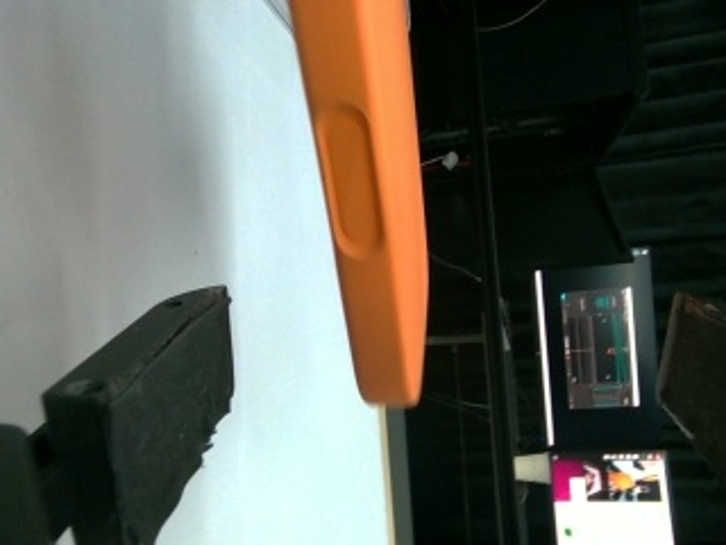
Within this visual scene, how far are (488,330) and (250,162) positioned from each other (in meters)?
0.899

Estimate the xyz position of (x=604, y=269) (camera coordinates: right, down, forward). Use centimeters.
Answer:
(66.4, -1.0, 130.8)

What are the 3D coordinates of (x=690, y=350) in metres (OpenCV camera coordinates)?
(0.056, 0.013, 0.081)

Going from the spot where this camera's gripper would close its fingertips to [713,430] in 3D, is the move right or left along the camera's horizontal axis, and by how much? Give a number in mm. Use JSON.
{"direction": "right", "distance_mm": 40}

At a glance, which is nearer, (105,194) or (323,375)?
(105,194)

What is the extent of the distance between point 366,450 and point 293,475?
0.135 metres

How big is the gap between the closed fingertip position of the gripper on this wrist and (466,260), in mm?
1501

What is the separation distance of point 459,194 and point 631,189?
593mm

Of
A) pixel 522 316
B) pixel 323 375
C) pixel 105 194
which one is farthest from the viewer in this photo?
pixel 522 316

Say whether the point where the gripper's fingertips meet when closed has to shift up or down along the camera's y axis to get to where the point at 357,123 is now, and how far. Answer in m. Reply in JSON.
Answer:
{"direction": "up", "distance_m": 0.028}

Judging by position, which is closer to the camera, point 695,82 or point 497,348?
point 497,348

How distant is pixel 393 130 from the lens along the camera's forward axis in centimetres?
8.1

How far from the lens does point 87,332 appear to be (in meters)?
0.155

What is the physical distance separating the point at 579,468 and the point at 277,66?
138.3 centimetres

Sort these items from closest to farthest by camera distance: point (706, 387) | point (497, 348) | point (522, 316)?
point (706, 387), point (497, 348), point (522, 316)

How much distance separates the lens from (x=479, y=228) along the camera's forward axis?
1072mm

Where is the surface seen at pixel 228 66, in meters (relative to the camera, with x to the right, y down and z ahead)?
(-0.066, -0.101, 0.247)

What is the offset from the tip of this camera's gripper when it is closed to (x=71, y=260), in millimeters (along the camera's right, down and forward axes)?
(-103, -10, 41)

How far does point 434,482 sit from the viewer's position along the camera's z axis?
1790mm

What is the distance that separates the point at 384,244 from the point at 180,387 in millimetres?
39

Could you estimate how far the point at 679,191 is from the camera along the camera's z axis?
1560 millimetres

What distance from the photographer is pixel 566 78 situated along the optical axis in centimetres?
121.4

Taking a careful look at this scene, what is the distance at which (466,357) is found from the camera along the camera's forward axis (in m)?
1.736

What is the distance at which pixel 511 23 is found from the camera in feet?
4.124

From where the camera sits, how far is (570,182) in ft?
4.719

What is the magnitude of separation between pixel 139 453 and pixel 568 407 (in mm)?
1459
